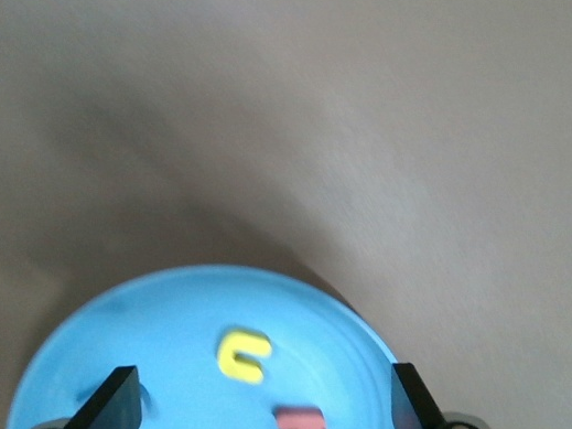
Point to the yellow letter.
[228, 355]
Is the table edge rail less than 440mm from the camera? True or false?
Not in frame
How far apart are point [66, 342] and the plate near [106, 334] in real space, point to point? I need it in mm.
17mm
